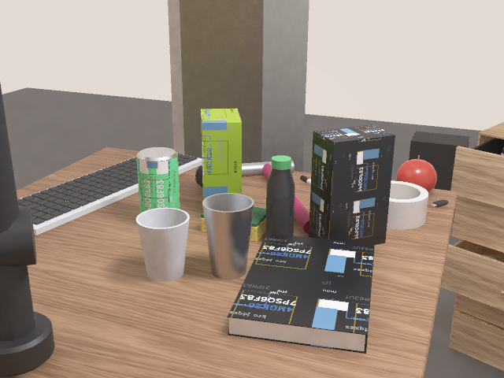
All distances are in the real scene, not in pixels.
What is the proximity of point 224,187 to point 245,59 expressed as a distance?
4.049 ft

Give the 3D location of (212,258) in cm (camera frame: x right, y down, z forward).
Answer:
(-5.5, 9.6, 84.5)

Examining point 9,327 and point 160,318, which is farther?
point 160,318

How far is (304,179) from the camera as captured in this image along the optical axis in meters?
1.211

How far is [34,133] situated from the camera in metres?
5.016

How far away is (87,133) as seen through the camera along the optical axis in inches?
197.87

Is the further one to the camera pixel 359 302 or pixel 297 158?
pixel 297 158

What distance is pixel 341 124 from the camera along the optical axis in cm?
536.2

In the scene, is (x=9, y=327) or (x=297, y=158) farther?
(x=297, y=158)

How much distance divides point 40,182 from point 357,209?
64.4cm

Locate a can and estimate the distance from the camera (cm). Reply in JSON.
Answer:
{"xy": [157, 179], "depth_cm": 97.0}

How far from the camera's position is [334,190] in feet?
2.914

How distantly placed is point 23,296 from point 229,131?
45.8 cm

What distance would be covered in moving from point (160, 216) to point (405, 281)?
0.355m

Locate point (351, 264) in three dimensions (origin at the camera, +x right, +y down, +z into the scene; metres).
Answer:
(0.136, 0.103, 0.839)

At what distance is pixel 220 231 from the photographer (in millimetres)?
815

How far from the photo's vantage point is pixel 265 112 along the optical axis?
2261 millimetres

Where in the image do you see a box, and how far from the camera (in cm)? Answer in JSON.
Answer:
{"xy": [351, 183], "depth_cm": 89.6}

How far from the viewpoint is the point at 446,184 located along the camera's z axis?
11.169 ft
